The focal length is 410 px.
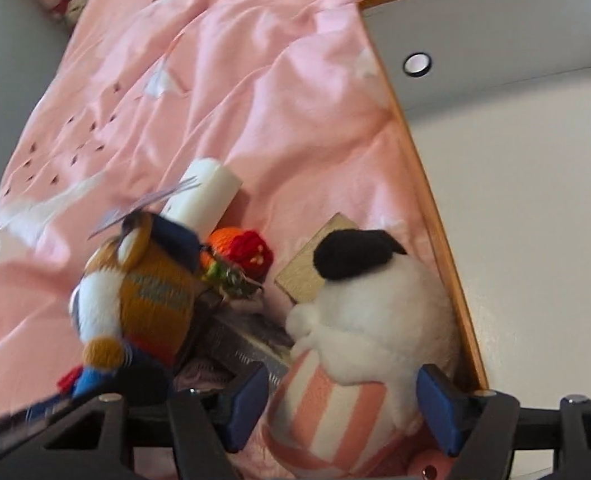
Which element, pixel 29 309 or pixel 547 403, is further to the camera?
pixel 29 309

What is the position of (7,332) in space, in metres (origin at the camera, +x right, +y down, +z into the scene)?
(-0.229, 0.066, 0.267)

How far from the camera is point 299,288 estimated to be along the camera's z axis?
0.24m

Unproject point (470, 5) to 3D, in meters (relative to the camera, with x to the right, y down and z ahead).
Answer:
(0.118, -0.170, 0.247)

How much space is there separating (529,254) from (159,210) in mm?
297

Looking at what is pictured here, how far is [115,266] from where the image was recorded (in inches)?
6.77

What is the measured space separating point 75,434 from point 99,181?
35.5cm

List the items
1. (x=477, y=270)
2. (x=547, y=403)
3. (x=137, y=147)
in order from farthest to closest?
(x=137, y=147), (x=477, y=270), (x=547, y=403)

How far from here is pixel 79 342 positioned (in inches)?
10.04

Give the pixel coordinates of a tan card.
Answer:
(304,276)

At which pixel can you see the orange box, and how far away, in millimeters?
[492,19], 257 millimeters

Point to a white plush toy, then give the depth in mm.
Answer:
[369, 321], 154 mm

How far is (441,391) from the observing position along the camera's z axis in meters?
0.10

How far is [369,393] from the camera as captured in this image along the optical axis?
5.44 inches

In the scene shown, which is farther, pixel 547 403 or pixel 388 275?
pixel 547 403

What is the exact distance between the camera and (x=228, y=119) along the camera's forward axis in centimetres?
37.3

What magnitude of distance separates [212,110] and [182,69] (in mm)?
140

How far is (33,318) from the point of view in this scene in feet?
0.86

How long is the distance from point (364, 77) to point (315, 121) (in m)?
0.06

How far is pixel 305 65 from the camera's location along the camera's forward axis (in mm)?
362
